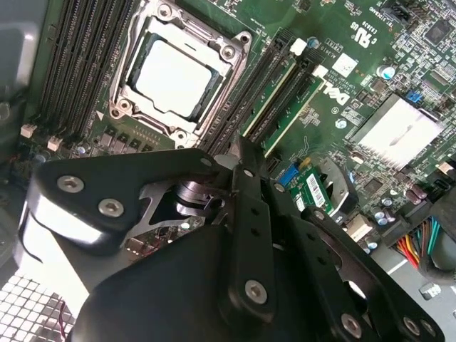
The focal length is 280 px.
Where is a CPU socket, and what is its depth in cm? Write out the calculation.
Location: (179, 69)
Edges: (155, 129), (197, 19)
Apparent size = sqrt((197 - 155)^2 + (129 - 19)^2) = 118 px
True size ≈ 8.2 cm
Distance = focal length * true size / apparent size = 280 * 8.2 / 118 = 19.5 cm
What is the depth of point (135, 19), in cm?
17.8
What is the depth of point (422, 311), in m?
0.089
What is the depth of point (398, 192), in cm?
24.0
